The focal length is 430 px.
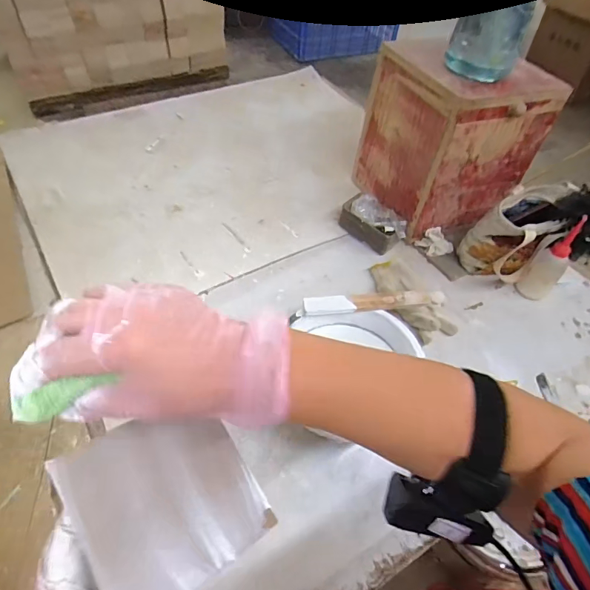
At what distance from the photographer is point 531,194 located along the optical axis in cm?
81.3

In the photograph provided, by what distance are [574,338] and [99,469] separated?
2.665 ft

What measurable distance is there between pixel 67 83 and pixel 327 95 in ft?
5.981

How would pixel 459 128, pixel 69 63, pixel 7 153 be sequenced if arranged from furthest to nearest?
pixel 69 63
pixel 7 153
pixel 459 128

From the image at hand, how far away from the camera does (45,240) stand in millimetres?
853

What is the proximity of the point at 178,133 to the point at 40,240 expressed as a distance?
0.469 metres

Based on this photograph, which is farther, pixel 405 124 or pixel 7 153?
pixel 7 153

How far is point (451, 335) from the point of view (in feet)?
2.420

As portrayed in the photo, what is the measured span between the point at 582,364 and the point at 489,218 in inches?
11.55

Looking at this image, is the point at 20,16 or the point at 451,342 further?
the point at 20,16

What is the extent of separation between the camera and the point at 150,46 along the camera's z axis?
2.437 m

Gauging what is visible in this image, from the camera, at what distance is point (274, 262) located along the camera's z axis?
84.3cm

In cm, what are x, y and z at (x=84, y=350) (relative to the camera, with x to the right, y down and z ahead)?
(-11.0, 2.9, 22.5)

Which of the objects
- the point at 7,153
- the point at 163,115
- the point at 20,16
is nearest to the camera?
the point at 7,153

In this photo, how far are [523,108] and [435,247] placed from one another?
28.6cm

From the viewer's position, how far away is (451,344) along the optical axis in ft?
2.477

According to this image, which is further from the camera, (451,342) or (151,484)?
(451,342)

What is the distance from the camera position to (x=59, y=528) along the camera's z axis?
25.2 centimetres

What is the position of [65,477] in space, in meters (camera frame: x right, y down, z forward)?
(-0.136, 0.108, 0.254)

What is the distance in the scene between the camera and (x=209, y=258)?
2.736 ft

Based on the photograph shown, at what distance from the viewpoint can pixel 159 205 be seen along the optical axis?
0.935m

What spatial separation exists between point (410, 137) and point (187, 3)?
216.2 centimetres

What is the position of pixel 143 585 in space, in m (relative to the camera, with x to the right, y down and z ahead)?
(-0.088, 0.168, 0.249)
